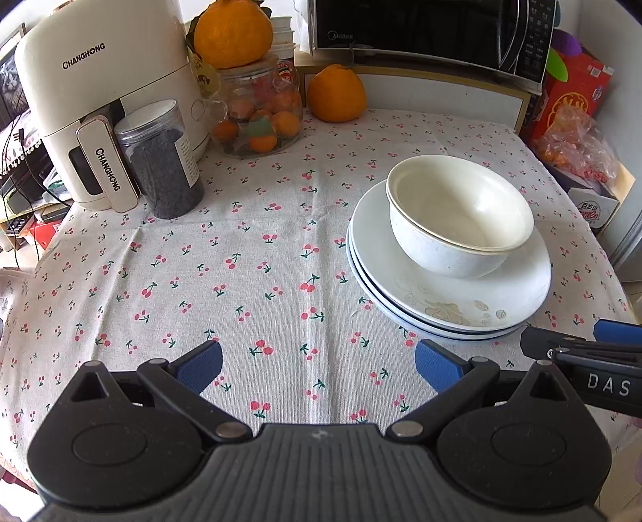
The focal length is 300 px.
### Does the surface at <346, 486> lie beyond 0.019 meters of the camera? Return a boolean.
True

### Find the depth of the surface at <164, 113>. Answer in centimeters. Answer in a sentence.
Along the camera's viewing axis, the surface at <164, 113> is 22.5 centimeters out.

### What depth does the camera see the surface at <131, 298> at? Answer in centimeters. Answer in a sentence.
The surface at <131, 298> is at a depth of 24.1 centimeters.

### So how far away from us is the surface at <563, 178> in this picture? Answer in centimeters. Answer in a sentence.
Along the camera's viewing axis, the surface at <563, 178> is 51.2 centimeters out.

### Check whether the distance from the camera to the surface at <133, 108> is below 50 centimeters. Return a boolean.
True

